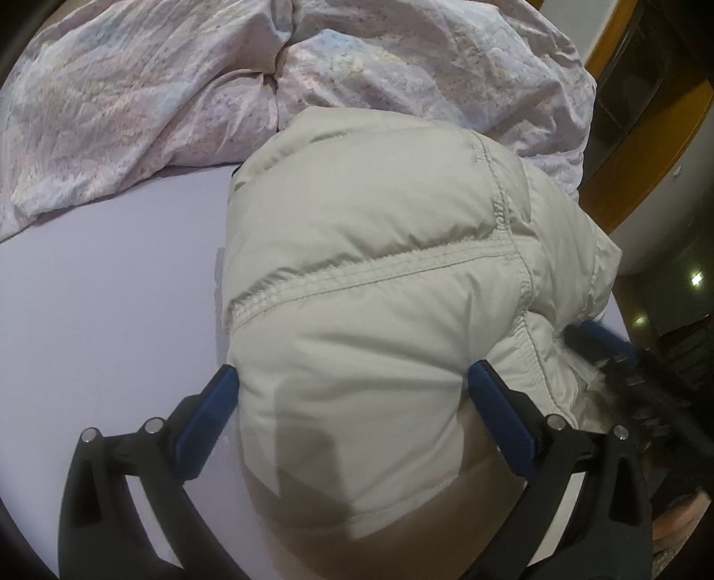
Check whether the camera can see a cream puffer jacket. True or false?
Answer: True
